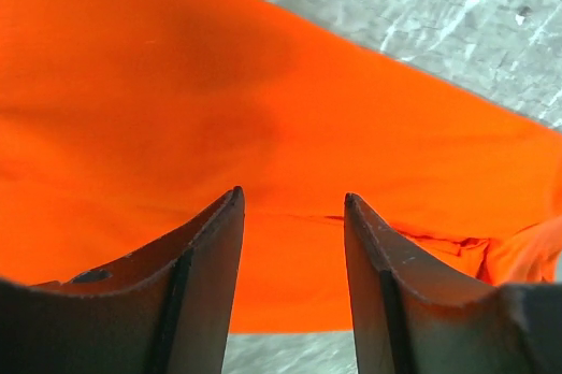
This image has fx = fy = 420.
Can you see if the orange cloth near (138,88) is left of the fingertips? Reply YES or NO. YES
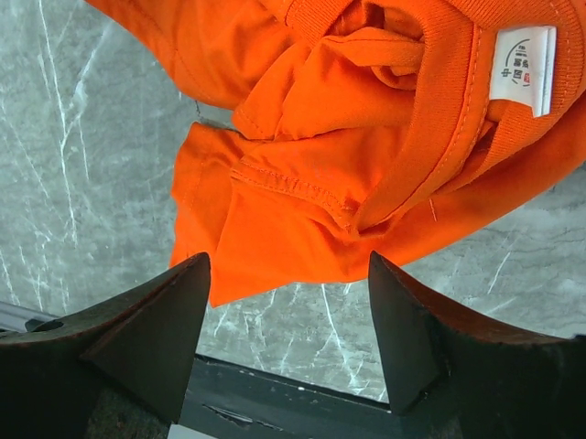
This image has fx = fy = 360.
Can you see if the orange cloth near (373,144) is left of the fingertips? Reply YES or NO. NO
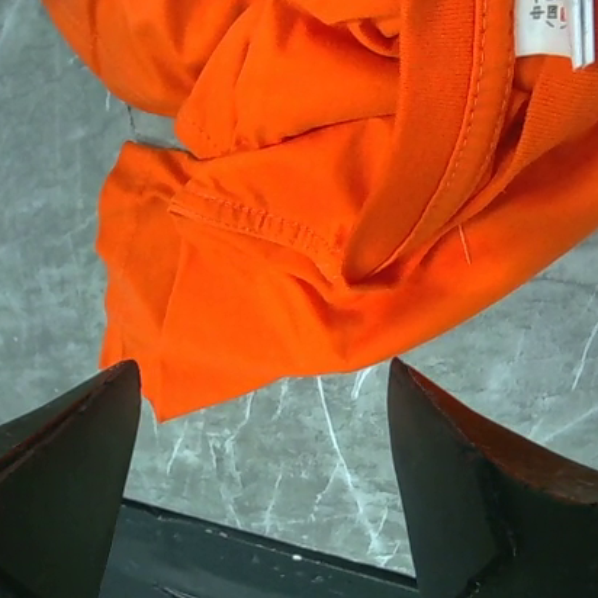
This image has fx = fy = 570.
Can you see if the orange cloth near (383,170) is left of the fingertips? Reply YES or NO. NO
